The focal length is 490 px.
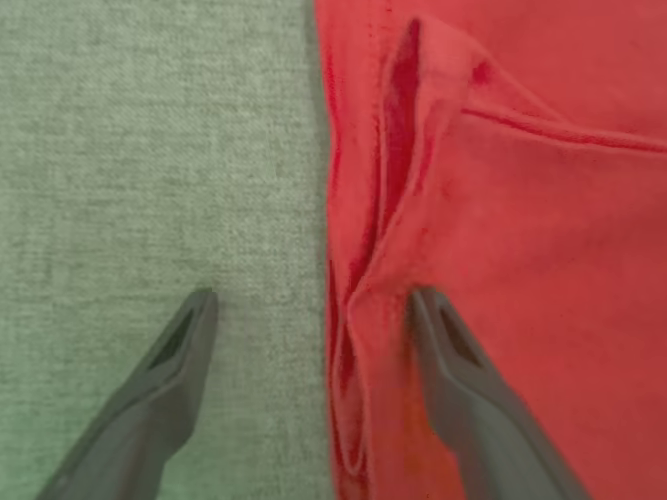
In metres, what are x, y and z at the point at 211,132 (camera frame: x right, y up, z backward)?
(-0.027, 0.026, -0.110)

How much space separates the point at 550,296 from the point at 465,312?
0.87 inches

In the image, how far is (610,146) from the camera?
0.400ft

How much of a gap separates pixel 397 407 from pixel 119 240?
6.9 centimetres

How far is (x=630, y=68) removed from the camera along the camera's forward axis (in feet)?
0.451

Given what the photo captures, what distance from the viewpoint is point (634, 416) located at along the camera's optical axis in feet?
0.371

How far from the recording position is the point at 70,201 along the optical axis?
10.0 centimetres

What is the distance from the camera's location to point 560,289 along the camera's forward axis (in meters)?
0.116

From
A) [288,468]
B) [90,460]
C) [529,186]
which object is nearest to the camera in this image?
[90,460]

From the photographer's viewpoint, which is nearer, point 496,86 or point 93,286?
point 93,286

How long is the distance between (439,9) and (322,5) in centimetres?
3.0

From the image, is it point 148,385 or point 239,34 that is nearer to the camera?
point 148,385

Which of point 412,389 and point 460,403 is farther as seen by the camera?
point 412,389

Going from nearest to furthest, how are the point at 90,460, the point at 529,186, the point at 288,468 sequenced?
1. the point at 90,460
2. the point at 288,468
3. the point at 529,186

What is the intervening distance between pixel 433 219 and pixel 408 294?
18 millimetres

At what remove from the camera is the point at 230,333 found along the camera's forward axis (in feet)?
0.330

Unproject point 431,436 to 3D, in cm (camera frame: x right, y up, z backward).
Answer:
(2.1, -4.1, -10.3)

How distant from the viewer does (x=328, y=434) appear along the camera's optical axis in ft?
0.329

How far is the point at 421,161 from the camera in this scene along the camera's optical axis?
111mm

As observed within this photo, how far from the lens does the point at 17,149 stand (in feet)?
0.331

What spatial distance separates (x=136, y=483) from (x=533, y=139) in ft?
0.361

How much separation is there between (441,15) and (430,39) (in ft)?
0.046

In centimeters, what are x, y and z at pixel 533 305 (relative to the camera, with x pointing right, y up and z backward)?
(4.6, -1.3, -11.4)
